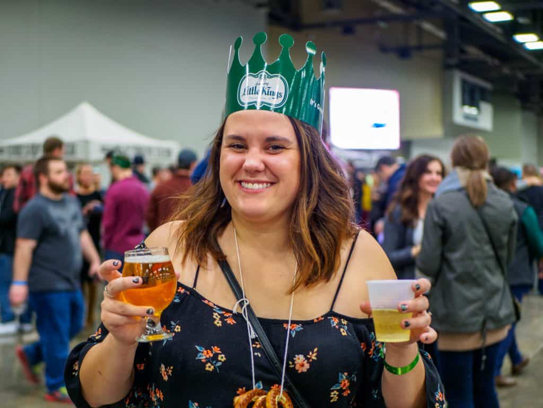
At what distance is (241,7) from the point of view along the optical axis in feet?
41.3

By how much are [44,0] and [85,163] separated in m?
3.19

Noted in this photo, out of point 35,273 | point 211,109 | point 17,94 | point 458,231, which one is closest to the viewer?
point 458,231

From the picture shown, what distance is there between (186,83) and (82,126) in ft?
12.3

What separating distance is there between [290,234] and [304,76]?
0.47 meters

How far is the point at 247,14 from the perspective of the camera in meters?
12.7

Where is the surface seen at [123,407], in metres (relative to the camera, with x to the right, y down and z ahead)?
(-0.42, 0.57, 1.75)

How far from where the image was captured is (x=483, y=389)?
3406mm

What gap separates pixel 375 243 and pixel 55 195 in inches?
131

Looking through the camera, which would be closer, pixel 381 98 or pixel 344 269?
pixel 344 269

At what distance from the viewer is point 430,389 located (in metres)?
1.71

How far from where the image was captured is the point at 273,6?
1380cm

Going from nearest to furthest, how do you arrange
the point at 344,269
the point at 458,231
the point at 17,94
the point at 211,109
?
the point at 344,269 < the point at 458,231 < the point at 17,94 < the point at 211,109

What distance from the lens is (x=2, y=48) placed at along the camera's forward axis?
9047mm

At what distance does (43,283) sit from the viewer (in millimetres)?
4426

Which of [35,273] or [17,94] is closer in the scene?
[35,273]

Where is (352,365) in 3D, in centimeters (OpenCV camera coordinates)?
(22, 43, 167)

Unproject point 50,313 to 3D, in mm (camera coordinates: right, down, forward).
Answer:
(-1581, 780, 4465)

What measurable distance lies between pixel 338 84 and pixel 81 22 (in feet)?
24.7

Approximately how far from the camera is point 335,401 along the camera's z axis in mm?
1649

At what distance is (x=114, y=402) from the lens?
5.61 feet

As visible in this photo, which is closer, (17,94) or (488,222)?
(488,222)

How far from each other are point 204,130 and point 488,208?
360 inches
